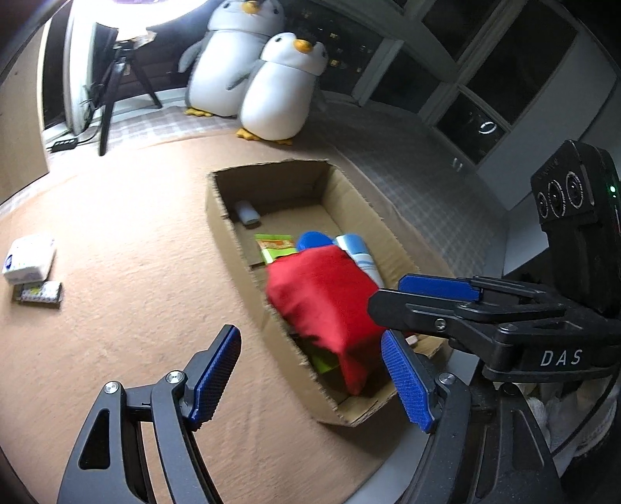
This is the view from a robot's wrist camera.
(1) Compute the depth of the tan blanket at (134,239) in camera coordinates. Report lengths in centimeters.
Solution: The depth is 23.0 centimeters.
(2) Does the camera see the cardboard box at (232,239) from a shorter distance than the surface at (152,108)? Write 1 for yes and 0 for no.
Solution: 1
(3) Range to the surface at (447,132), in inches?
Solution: I'd estimate 51.1 inches.
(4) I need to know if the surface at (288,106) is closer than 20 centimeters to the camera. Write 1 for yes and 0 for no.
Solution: 0
